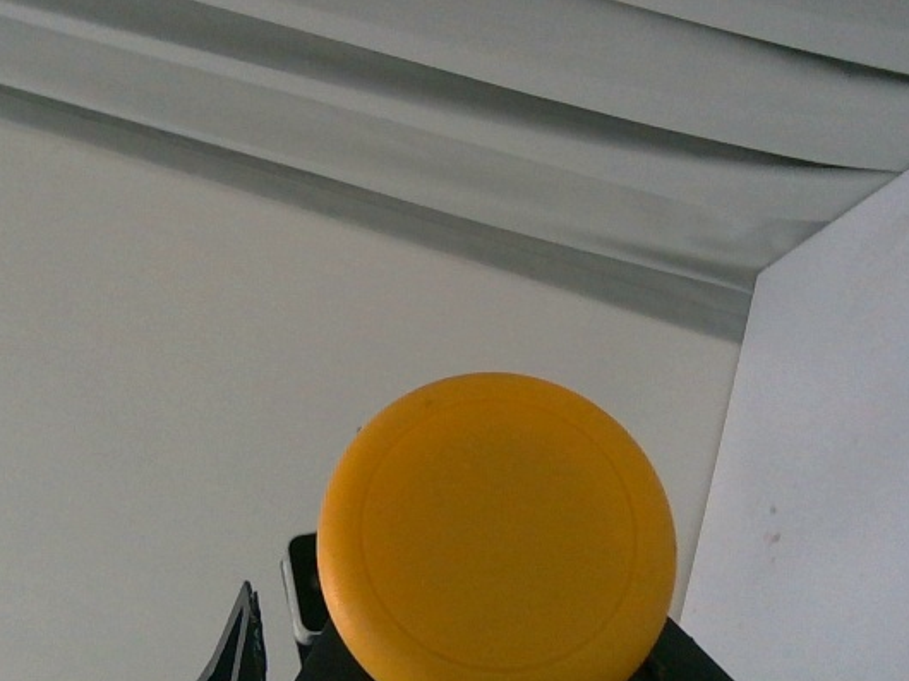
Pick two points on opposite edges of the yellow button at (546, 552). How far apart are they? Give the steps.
True size ≈ 3.7 cm
Opposite edges: (319, 552), (674, 552)
Apparent size = 674 - 319 = 355 px
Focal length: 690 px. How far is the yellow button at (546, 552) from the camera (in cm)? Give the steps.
Distance from the camera = focal length × true size / apparent size = 690 × 3.7 / 355 = 7.2 cm
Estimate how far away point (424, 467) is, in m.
0.071
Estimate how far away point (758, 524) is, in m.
0.669
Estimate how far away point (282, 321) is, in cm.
82.3
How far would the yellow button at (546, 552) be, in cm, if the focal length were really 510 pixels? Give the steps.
Distance from the camera = focal length × true size / apparent size = 510 × 3.7 / 355 = 5.3 cm
